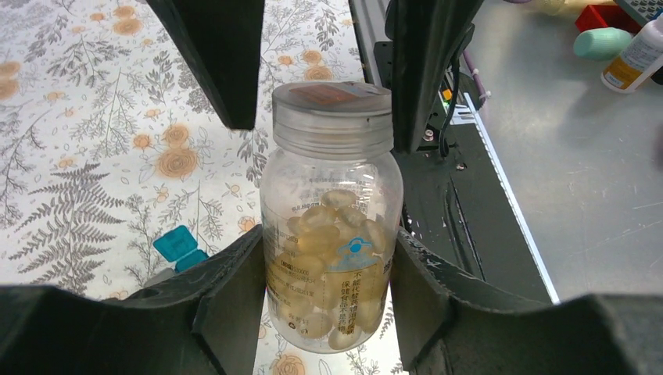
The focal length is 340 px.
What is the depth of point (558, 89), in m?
0.48
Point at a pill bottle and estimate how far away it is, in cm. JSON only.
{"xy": [332, 180], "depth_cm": 9.8}
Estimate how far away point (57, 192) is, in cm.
35.2
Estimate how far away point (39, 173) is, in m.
0.36
